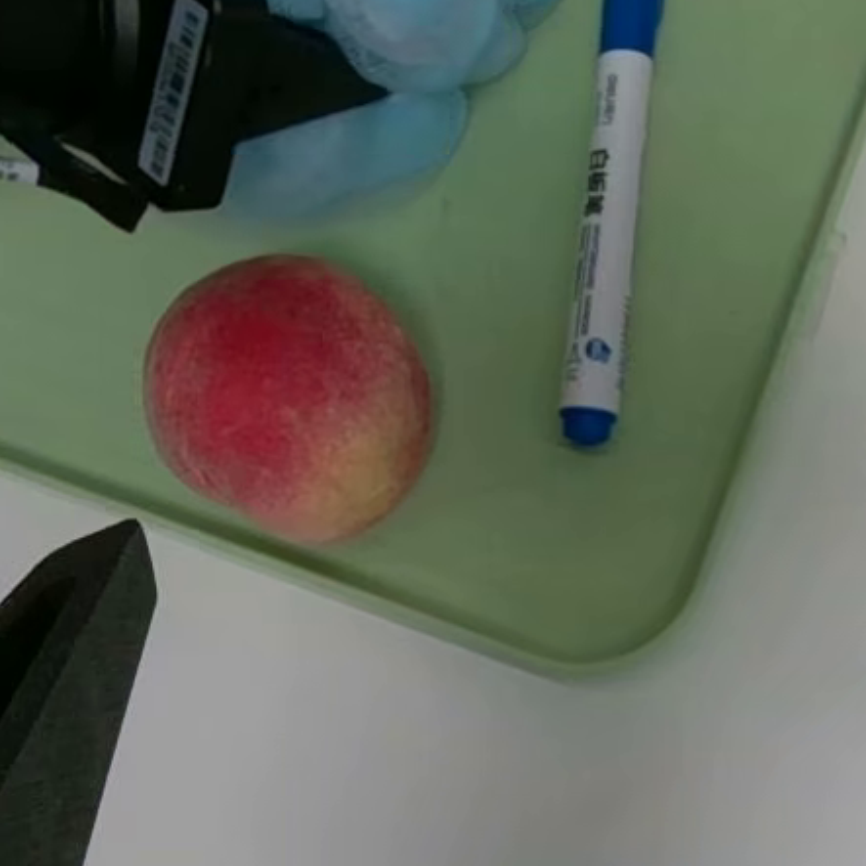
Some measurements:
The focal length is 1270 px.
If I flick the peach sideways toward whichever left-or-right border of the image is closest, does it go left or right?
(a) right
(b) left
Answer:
b
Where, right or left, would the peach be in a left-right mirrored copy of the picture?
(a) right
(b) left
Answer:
a
